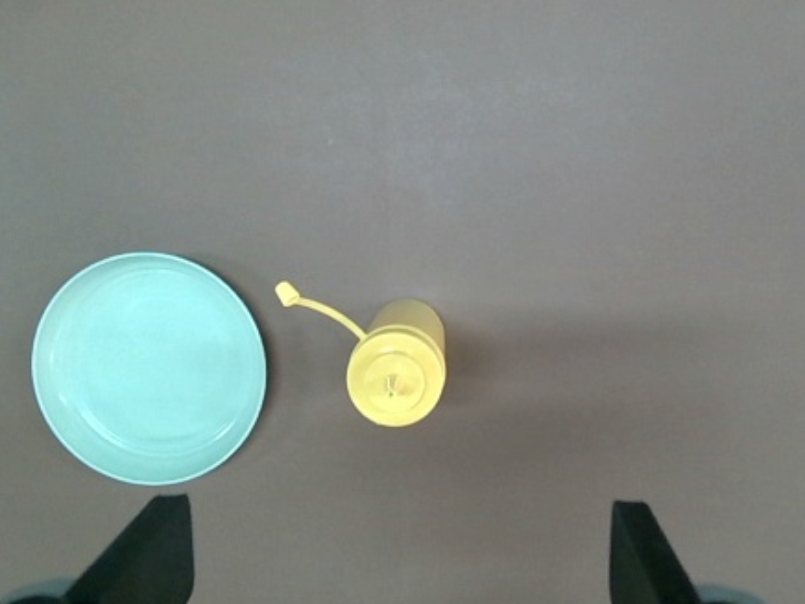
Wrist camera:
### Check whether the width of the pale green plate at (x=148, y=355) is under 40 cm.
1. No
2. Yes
2.

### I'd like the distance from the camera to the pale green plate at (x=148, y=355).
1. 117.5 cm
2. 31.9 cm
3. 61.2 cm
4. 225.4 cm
3.

